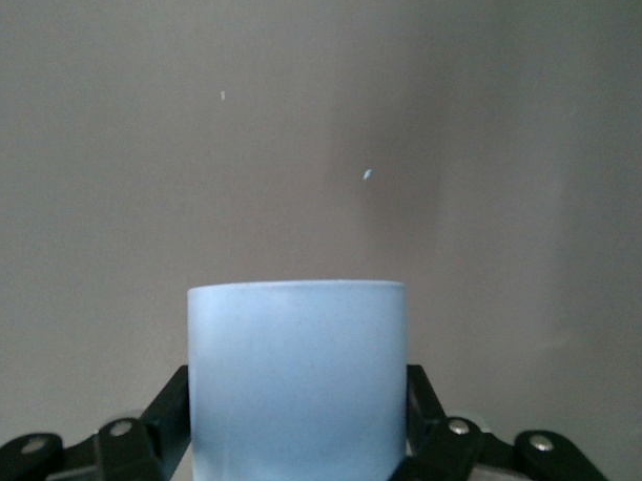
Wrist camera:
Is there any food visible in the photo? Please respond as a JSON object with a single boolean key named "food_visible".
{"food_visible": false}
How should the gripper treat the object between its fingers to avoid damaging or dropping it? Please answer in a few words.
Grip firmly but gently.
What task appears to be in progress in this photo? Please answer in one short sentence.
The gripper appears to be grasping or holding a pale blue cylindrical object, possibly a cup.
Give the depth of pixel (446, 426) relative to the camera. Roughly is fine. Reply in plain English.
I'd estimate 11 cm.
How far away from the viewer does the cup at (295, 382) sit? Roughly is fine. Reply in plain English.
That's 10 cm.
